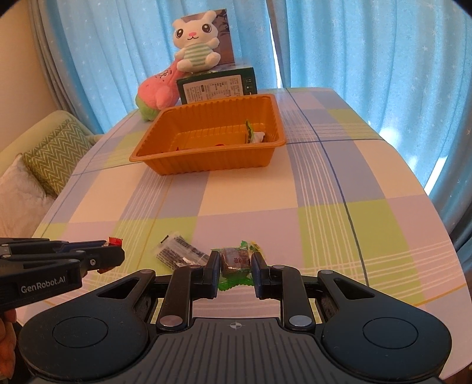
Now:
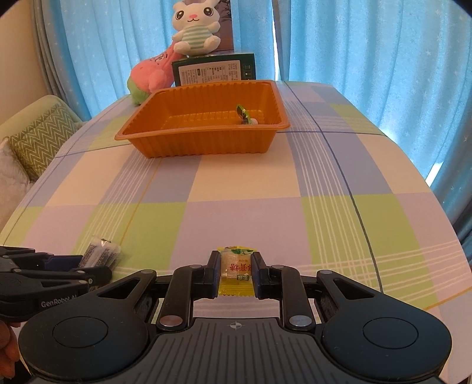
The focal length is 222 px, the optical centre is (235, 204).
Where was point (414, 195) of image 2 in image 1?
[407, 199]
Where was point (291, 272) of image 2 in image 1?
on the gripper
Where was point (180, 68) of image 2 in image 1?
[184, 85]
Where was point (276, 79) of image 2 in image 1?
[278, 86]
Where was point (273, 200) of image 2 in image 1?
[273, 212]
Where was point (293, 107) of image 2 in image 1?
[293, 116]
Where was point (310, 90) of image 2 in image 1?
[310, 97]
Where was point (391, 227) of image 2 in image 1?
[381, 231]
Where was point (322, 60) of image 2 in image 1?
[322, 64]
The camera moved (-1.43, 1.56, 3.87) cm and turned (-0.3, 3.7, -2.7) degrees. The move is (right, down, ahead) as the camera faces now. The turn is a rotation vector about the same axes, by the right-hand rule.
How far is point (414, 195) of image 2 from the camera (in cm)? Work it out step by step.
Same point in image 1: (407, 199)
Lens distortion: too large to triangulate
Estimated depth ≈ 25.5 cm
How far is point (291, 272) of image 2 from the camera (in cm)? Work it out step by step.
Same point in image 1: it moves with the camera, so can't triangulate
Estimated depth ≈ 8.9 cm
